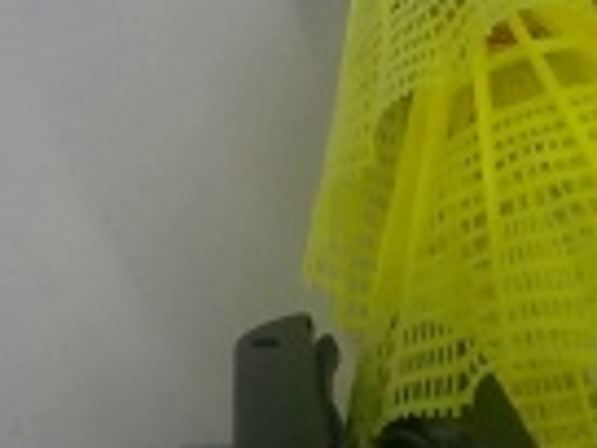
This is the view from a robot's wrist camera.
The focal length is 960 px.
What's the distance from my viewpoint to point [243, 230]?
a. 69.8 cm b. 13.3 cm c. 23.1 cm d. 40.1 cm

b.

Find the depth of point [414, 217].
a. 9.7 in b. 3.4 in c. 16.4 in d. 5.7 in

b.

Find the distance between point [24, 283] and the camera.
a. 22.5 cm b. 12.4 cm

b.

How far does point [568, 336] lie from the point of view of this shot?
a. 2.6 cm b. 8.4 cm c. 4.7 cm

b.

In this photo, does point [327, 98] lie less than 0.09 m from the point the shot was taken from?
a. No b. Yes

a.

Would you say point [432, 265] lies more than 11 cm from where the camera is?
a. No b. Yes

a.

